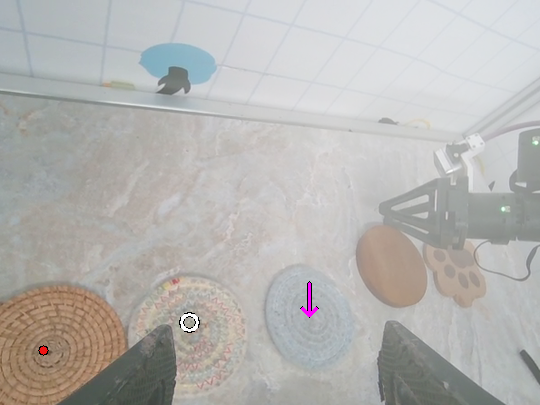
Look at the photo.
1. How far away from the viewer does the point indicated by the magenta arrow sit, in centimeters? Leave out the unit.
37.8
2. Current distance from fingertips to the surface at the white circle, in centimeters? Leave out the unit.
24.6
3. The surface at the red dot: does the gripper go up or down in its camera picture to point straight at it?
down
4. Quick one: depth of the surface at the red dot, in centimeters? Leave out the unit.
26.6
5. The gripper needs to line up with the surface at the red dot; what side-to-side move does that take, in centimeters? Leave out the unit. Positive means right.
-17.6
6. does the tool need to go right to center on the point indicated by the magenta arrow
Yes
